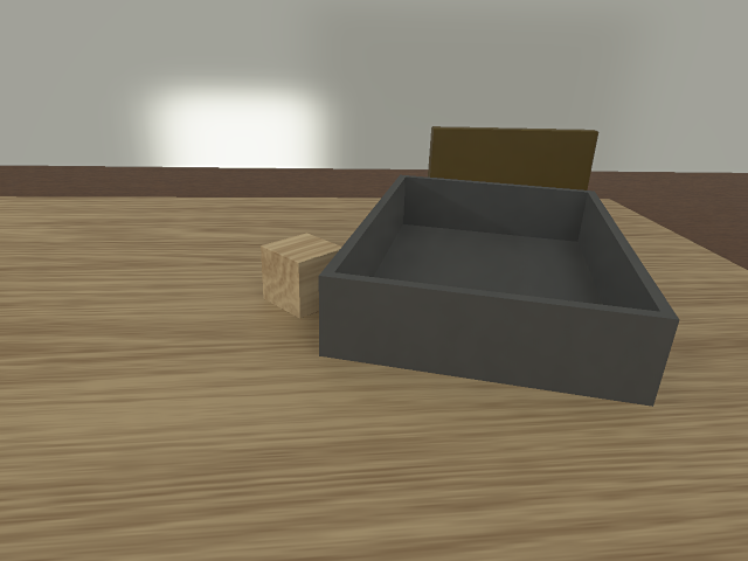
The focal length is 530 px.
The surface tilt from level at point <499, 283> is 0 degrees.
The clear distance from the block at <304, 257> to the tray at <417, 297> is 0.5 centimetres.
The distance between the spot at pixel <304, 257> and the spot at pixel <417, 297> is 8.5 centimetres.
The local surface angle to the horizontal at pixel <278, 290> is 90 degrees.
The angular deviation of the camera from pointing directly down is 66 degrees.
